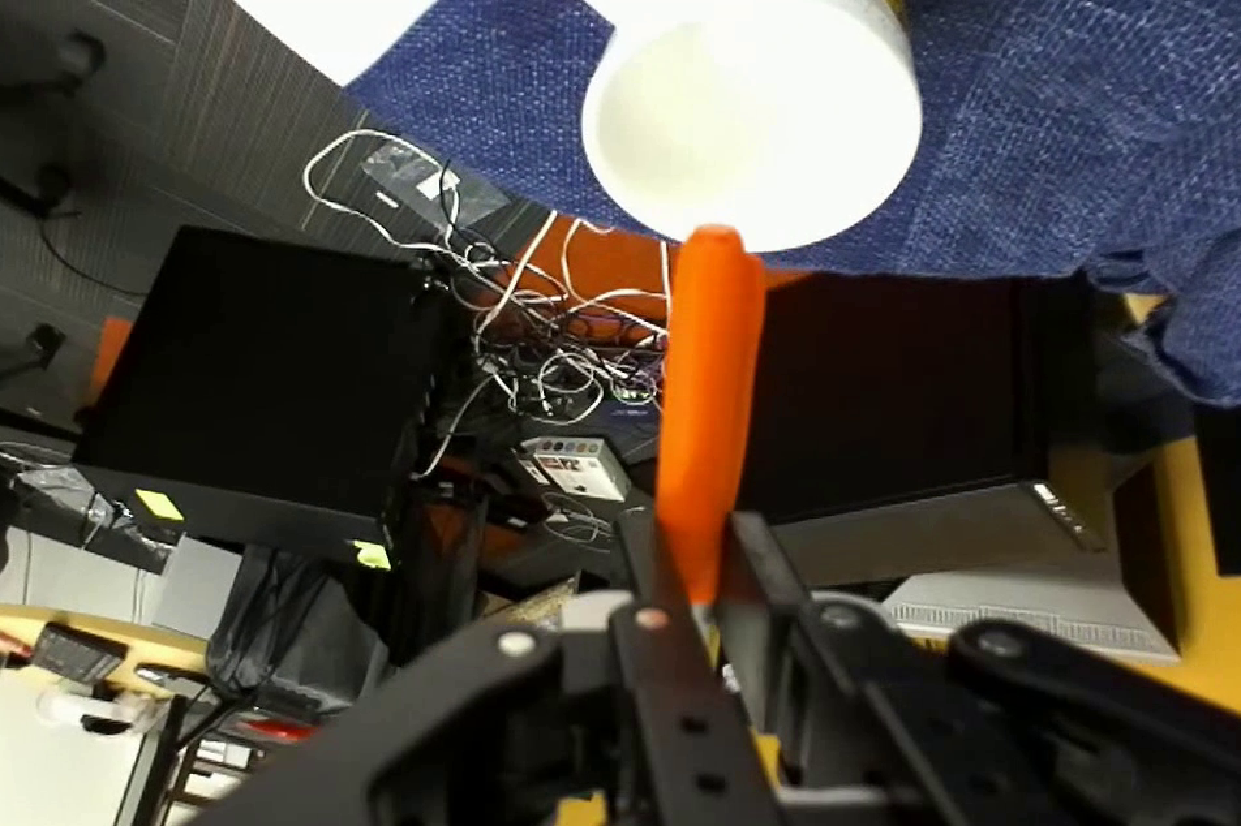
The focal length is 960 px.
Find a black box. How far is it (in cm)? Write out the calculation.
Position in the image: (261, 378)
Edges: (210, 537), (345, 253)
Apparent size = √((345 − 210)² + (537 − 253)²) = 314 px
Real size ≈ 56.5 cm
Depth = focal length × real size / apparent size = 960 × 56.5 / 314 = 172.7 cm
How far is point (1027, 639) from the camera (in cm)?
12.0
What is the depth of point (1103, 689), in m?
0.110
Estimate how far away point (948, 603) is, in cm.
151.3
